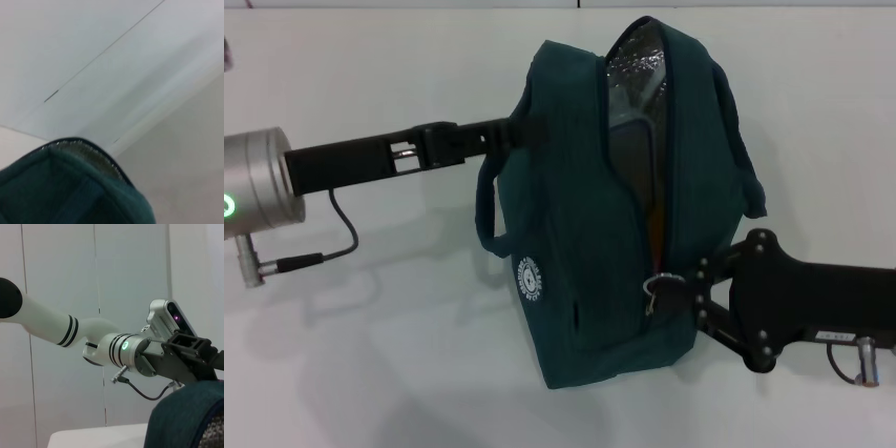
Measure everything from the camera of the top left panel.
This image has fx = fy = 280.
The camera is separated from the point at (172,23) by 0.77 m.
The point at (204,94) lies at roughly 1.75 m from the camera.
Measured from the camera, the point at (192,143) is 1.73 m away.
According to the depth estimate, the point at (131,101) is 1.06 m from the camera.
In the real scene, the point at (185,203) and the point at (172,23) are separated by 1.23 m, point to point.
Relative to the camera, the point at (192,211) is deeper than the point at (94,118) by 0.72 m.
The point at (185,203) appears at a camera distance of 1.69 m.
